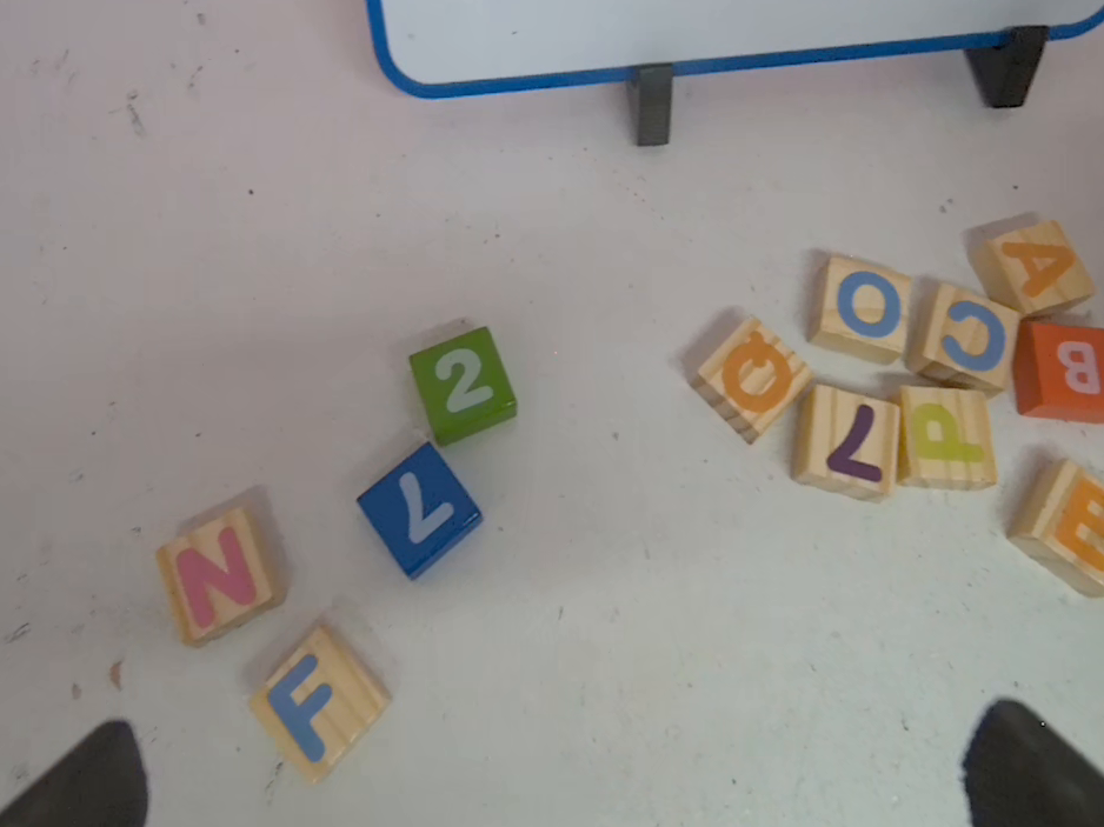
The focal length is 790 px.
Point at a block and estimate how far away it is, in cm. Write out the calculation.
Location: (320, 702)
Opposite edges: (277, 667), (357, 739)
Size in pixels = sqrt((357 - 277)^2 + (739 - 667)^2) = 108 px
Physical size: about 3.0 cm
Distance = focal length * physical size / size in pixels = 790 * 3.0 / 108 = 21.9 cm
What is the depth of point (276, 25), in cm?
33.8
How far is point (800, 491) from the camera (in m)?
0.271
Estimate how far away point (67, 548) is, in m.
0.258
